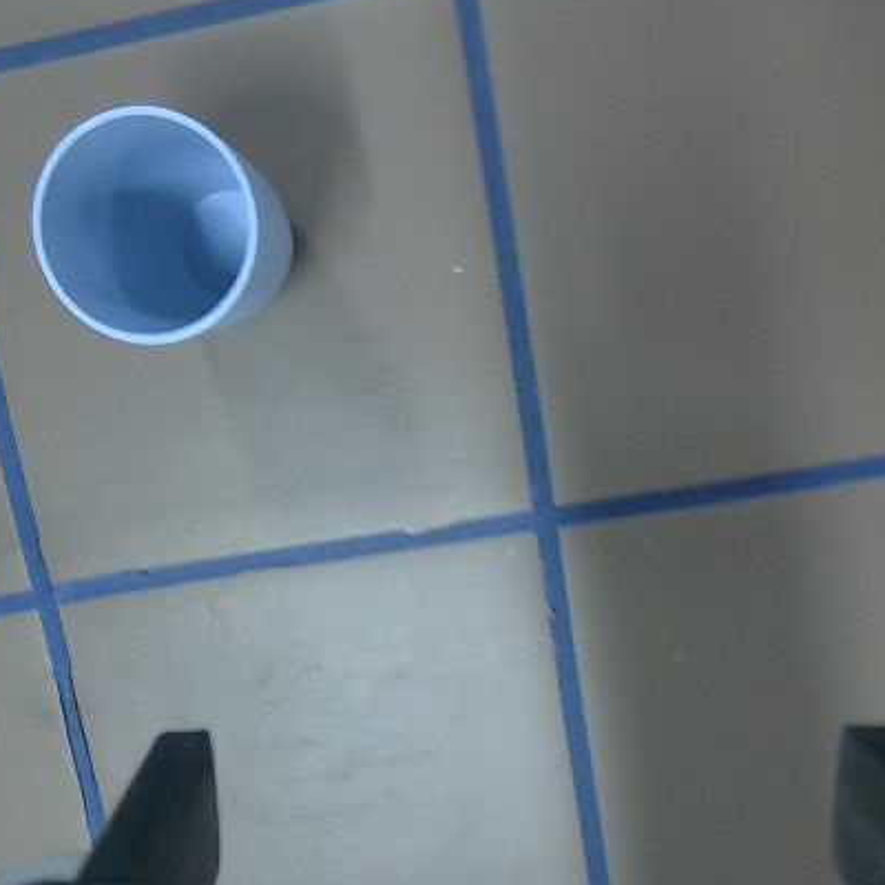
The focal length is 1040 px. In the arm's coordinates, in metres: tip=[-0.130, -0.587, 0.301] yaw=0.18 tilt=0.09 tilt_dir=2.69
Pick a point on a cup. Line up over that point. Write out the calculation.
Cup: pixel (162, 242)
Spot straight below the gripper: (538, 479)
Error right in the picture: about -0.159 m
Error up in the picture: about 0.104 m
Picture right, in the arm's axes = (cos(yaw), sin(yaw)) = (cos(0.18), sin(0.18)) = (0.984, 0.179)
Picture up, in the arm's axes = (-sin(yaw), cos(yaw)) = (-0.179, 0.984)
Move = error right * picture right + error up * picture up = -0.159 * (0.984, 0.179) + 0.104 * (-0.179, 0.984) = (-0.175, 0.074) m
Goal = tip + move = (-0.130, -0.587) + (-0.175, 0.074) = (-0.305, -0.513) m
Distance to move = sqrt((-0.175)^2 + 0.074^2) = 0.190 m
Lined up before moving (within 0.02 m)? 0.190 >= 0.02, so no
